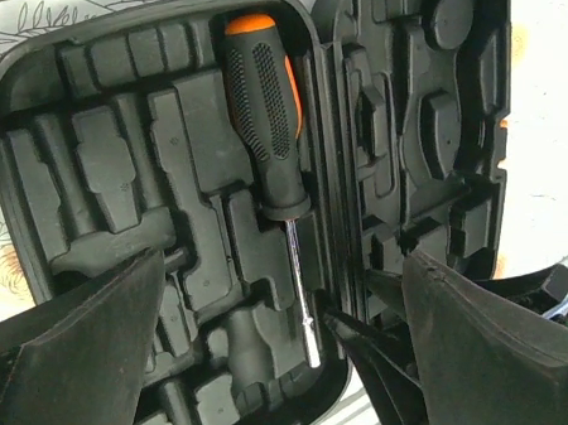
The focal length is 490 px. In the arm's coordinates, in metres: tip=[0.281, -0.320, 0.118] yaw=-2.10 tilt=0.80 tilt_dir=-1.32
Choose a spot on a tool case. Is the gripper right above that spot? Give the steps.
Tool case: pixel (118, 155)
Going straight down, the gripper lands at: (170, 187)
Error right in the image ≈ -0.022 m
Error up in the image ≈ 0.017 m
Image right, in the arm's axes = (cos(yaw), sin(yaw)) = (cos(-2.10), sin(-2.10)) = (-0.505, -0.863)
Image up, in the arm's axes = (-sin(yaw), cos(yaw)) = (0.863, -0.505)
Move = error right × image right + error up × image up = -0.022 × (-0.505, -0.863) + 0.017 × (0.863, -0.505) = (0.026, 0.010) m
Goal = tip + move = (0.281, -0.320) + (0.026, 0.010) = (0.307, -0.310) m
Distance to move = √(0.026² + 0.010²) = 0.028 m
Lined up (within 0.02 m)? 0.028 ≥ 0.02, so no
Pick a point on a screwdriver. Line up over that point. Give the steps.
Screwdriver: pixel (263, 95)
Going straight down, the gripper lands at: (170, 187)
Error right in the image ≈ 0.041 m
Error up in the image ≈ 0.037 m
Image right, in the arm's axes = (cos(yaw), sin(yaw)) = (cos(-2.10), sin(-2.10)) = (-0.505, -0.863)
Image up, in the arm's axes = (-sin(yaw), cos(yaw)) = (0.863, -0.505)
Move = error right × image right + error up × image up = 0.041 × (-0.505, -0.863) + 0.037 × (0.863, -0.505) = (0.011, -0.054) m
Goal = tip + move = (0.281, -0.320) + (0.011, -0.054) = (0.292, -0.374) m
Distance to move = √(0.011² + (-0.054)²) = 0.055 m
Lined up before the move (within 0.02 m)? 0.055 ≥ 0.02, so no
